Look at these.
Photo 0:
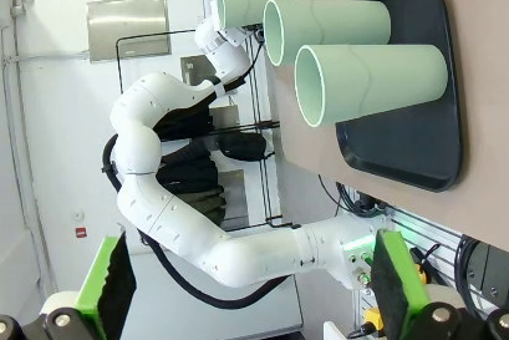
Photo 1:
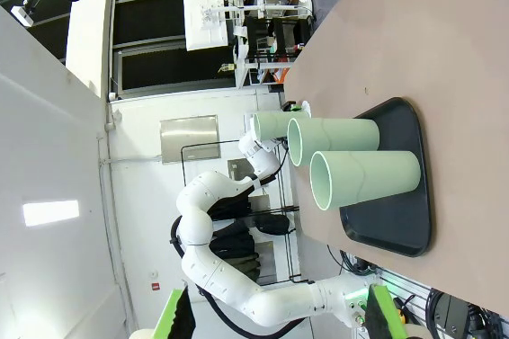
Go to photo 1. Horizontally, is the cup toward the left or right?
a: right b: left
a
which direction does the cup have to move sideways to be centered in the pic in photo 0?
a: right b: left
b
